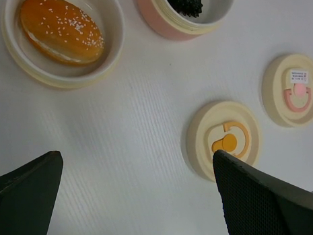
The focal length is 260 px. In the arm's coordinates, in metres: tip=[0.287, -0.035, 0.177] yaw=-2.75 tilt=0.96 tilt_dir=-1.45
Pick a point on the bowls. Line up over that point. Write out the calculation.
Bowls: at (111, 36)
Going straight down, the gripper lands at: (85, 145)
Gap right in the image ≈ 0.019 m
Gap up in the image ≈ 0.114 m
Image right, in the arm's axes = (cos(yaw), sin(yaw)) = (cos(-2.75), sin(-2.75)) = (-0.924, -0.382)
Image up, in the arm's axes = (-sin(yaw), cos(yaw)) = (0.382, -0.924)
Move = gap right × image right + gap up × image up = 0.019 × (-0.924, -0.382) + 0.114 × (0.382, -0.924) = (0.026, -0.113) m
Target = tip + move = (0.287, -0.035) + (0.026, -0.113) = (0.313, -0.148) m
Length of the move = √(0.026² + (-0.113)²) = 0.116 m
Lined up before the move (within 0.02 m)? 0.116 ≥ 0.02, so no
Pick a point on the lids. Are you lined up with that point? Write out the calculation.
Lids: at (225, 140)
Going straight down, the gripper lands at: (85, 145)
Gap right in the image ≈ 0.187 m
Gap up in the image ≈ 0.004 m
Image right, in the arm's axes = (cos(yaw), sin(yaw)) = (cos(-2.75), sin(-2.75)) = (-0.924, -0.382)
Image up, in the arm's axes = (-sin(yaw), cos(yaw)) = (0.382, -0.924)
Move = gap right × image right + gap up × image up = 0.187 × (-0.924, -0.382) + 0.004 × (0.382, -0.924) = (-0.171, -0.075) m
Target = tip + move = (0.287, -0.035) + (-0.171, -0.075) = (0.116, -0.110) m
Length of the move = √((-0.171)² + (-0.075)²) = 0.187 m
Lined up (within 0.02 m)? 0.187 ≥ 0.02, so no
